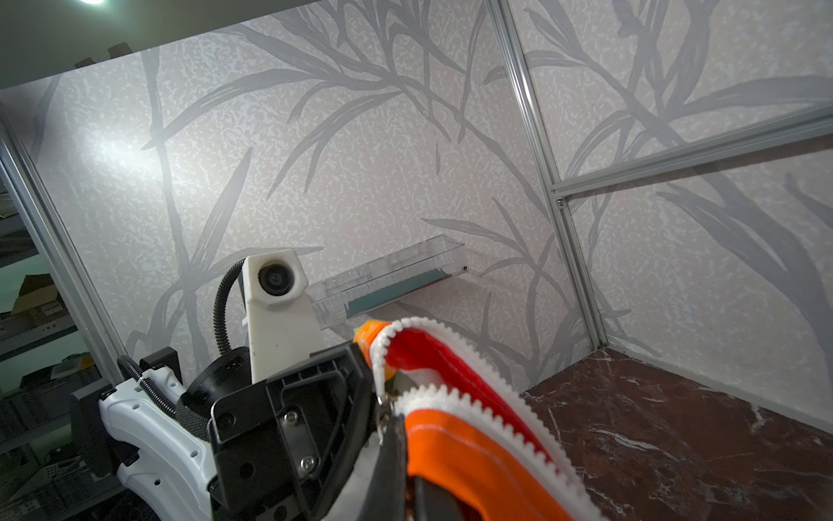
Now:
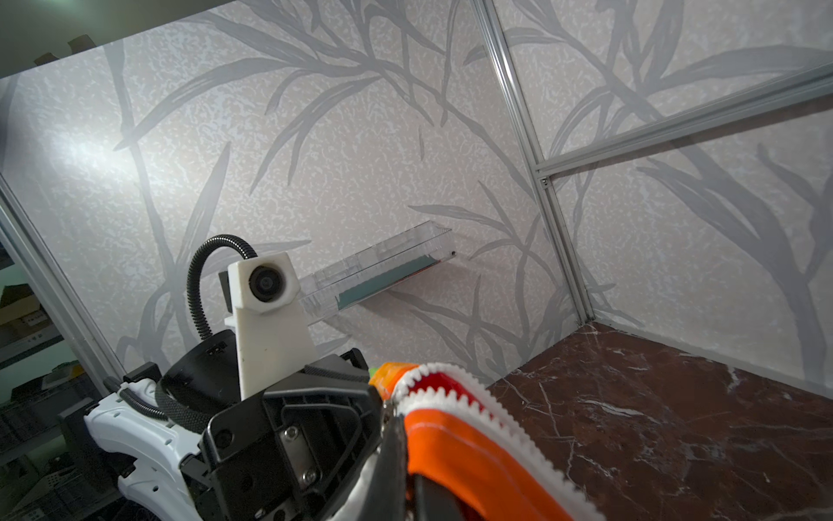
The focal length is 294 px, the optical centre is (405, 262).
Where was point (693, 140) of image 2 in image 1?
[716, 167]
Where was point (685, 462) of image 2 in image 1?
[705, 504]
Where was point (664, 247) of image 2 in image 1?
[683, 275]
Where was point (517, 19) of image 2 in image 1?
[538, 42]
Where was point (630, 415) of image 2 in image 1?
[645, 449]
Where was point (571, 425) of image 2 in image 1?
[581, 454]
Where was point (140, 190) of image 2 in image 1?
[163, 189]
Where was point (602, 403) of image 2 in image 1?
[615, 434]
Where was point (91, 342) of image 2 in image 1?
[103, 334]
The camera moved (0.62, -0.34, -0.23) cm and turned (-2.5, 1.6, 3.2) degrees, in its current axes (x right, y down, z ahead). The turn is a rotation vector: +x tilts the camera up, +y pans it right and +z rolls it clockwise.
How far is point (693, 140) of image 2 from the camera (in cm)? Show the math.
In image 1: (716, 167)
Lens distortion: small
Without the rotation = (716, 167) rotated by (2.5, -1.6, -3.2) degrees = (698, 139)
Parallax in x = 698 - 693 = 5 px, too small to triangulate
Depth by eye ~ 44.3 cm
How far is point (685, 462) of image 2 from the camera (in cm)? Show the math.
In image 1: (705, 504)
Lens distortion: small, but non-square pixels can throw off triangulation
Depth by eye ~ 39.6 cm
